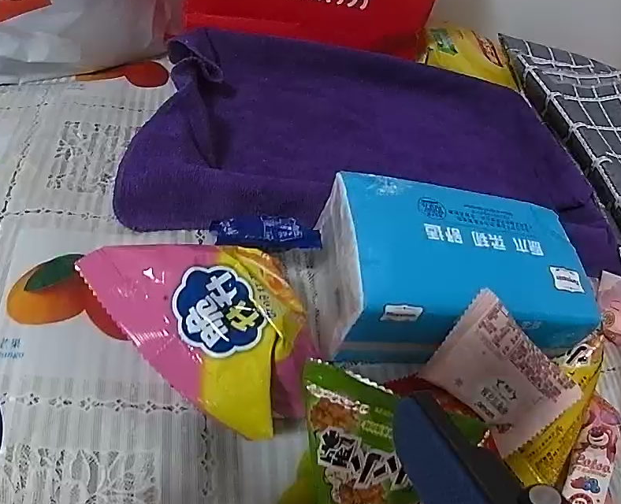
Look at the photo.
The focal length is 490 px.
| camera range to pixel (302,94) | 0.40 m |
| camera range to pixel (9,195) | 0.26 m |
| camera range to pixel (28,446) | 0.17 m |
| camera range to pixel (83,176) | 0.28 m |
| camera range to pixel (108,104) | 0.34 m |
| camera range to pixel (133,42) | 0.37 m |
